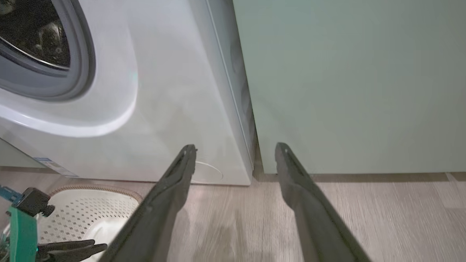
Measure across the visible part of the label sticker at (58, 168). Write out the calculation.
Physical span ≈ 11.4 cm
Edges: (38, 157), (72, 177)
Span in pixels = sqrt((72 - 38)^2 + (177 - 157)^2) = 39 px
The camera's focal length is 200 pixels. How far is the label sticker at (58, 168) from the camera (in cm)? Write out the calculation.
Distance = focal length * physical span / span in pixels = 200 * 11.4 / 39 = 58.5 cm
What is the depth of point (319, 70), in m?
0.217
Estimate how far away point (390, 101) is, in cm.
23.9
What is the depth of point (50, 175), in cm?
69.0
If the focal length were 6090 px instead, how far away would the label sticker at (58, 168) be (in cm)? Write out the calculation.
Distance = focal length * physical span / span in pixels = 6090 * 11.4 / 39 = 1780.2 cm
